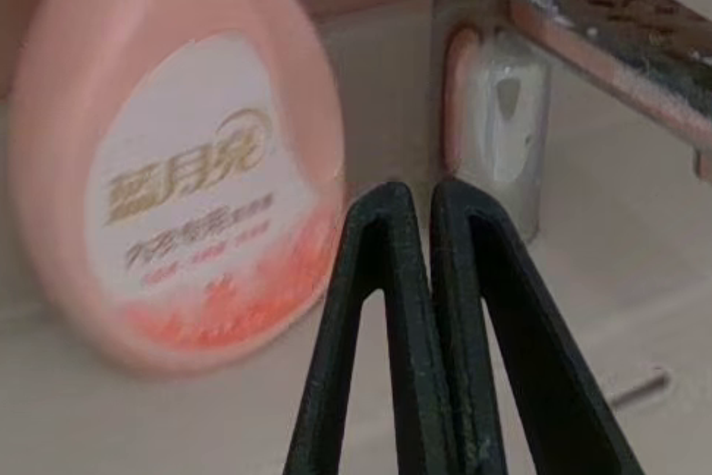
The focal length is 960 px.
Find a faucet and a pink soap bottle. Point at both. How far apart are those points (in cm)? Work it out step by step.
Faucet: pixel (541, 8), depth ≈ 27.7 cm
Pink soap bottle: pixel (176, 110), depth ≈ 29.3 cm
Difference in the image plane ≈ 11.2 cm
Depth difference = 29.3 - 27.7 = 1.6 cm
Distance = √(difference in the image plane² + depth difference²) = √(11.2² + 1.6²) = 11.3 cm
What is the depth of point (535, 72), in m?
0.331
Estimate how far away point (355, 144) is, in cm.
40.8
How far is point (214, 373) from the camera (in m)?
0.350
